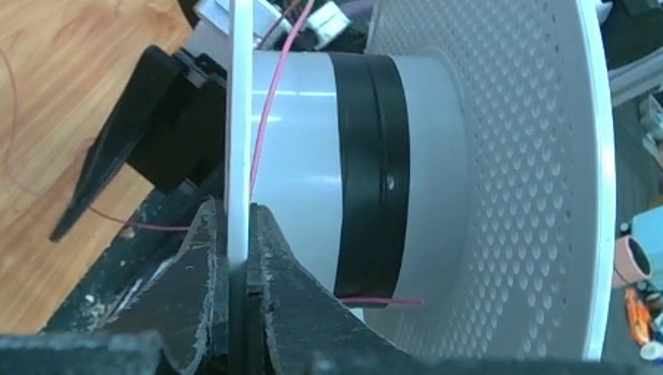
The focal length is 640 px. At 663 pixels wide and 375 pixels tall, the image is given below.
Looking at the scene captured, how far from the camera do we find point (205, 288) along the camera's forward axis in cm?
9.1

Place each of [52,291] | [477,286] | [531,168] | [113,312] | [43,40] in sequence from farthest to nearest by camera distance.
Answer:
[43,40], [113,312], [52,291], [477,286], [531,168]

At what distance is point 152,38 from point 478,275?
0.574 meters

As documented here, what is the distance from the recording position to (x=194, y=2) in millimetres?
696

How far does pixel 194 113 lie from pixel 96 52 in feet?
0.959

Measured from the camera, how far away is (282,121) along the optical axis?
0.163 metres

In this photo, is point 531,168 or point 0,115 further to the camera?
point 0,115

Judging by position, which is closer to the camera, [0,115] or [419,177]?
[419,177]

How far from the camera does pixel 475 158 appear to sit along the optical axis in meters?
0.162

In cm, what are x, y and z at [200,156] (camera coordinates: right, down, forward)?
(-7.9, -1.9, 37.6)

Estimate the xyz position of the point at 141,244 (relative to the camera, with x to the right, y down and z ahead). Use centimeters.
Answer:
(-16.9, 5.1, 55.5)

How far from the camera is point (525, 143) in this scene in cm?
14.0

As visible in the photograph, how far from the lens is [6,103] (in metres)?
0.502

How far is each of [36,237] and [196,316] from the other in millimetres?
452

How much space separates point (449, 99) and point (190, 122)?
0.733 feet

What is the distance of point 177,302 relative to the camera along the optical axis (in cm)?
8.5

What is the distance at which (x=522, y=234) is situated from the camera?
0.139 metres

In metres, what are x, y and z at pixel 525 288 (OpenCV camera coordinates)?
(0.039, 0.021, 0.139)

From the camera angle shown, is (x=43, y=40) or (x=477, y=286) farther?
(x=43, y=40)

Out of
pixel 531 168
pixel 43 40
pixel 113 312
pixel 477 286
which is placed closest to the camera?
pixel 531 168

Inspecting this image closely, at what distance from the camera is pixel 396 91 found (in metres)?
0.171

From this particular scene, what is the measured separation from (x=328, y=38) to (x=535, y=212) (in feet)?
0.916

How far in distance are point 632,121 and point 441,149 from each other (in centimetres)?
552.9
